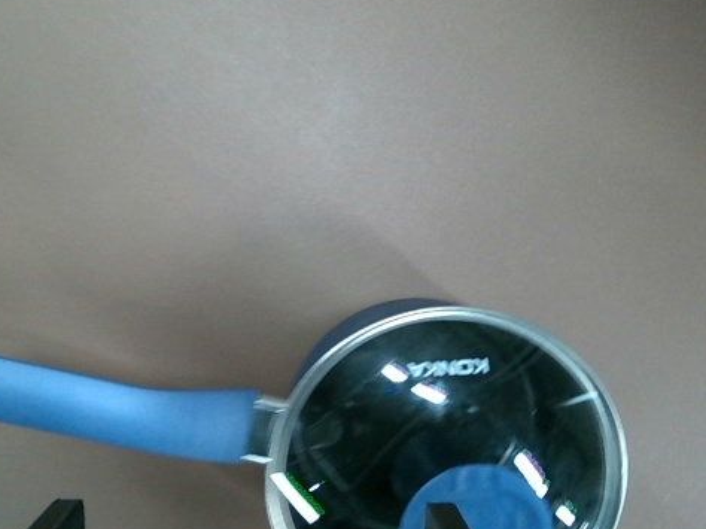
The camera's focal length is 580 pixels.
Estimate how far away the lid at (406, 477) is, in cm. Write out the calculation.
True span ≈ 16.9 cm
Endpoints: (270, 519), (616, 414)
Span in pixels = √((616 - 270)² + (519 - 414)²) = 362 px
Depth = focal length × true span / span in pixels = 580 × 16.9 / 362 = 27.1 cm
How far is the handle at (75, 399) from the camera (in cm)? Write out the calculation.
True span ≈ 2.9 cm
Endpoints: (70, 436), (79, 374)
Span in pixels = √((79 - 70)² + (436 - 374)²) = 63 px
Depth = focal length × true span / span in pixels = 580 × 2.9 / 63 = 26.7 cm
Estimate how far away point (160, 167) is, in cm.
34.2
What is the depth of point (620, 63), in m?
0.33
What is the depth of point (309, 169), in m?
0.34
